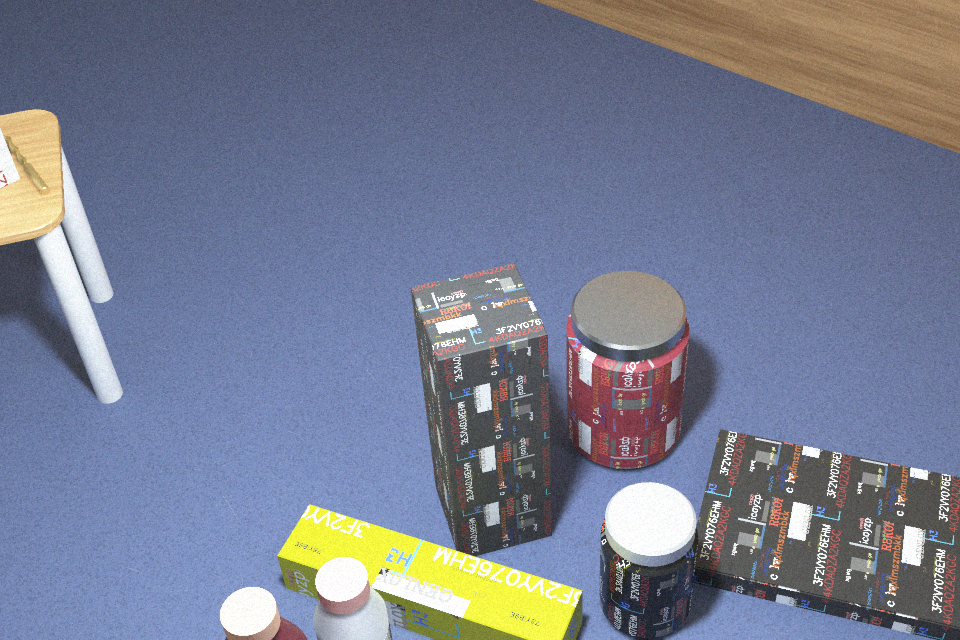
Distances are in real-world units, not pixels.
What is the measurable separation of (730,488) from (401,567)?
239 mm

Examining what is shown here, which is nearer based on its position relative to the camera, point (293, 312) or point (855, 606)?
point (855, 606)

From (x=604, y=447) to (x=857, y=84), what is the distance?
511 mm

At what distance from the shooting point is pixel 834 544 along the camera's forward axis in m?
0.832

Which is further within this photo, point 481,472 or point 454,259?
point 454,259

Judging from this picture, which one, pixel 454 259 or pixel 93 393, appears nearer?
pixel 93 393

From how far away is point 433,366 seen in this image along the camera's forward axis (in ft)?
2.447

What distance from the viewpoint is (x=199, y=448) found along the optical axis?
947 millimetres

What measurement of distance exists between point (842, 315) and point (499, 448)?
0.371 meters

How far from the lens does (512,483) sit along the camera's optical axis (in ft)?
2.684

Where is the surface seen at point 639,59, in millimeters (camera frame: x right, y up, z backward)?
(168, 274, -1300)

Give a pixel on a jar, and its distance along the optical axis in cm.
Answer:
[647, 559], 74.7 cm

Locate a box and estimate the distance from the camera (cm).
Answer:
(486, 407), 76.0 cm

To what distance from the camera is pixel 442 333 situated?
28.96 inches

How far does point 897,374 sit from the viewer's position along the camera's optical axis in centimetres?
96.3

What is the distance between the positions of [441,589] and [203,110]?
26.35 inches

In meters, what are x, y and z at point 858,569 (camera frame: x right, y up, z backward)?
(0.250, -0.165, -0.817)

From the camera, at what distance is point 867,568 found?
0.818 meters

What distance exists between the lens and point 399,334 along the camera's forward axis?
102.5 cm
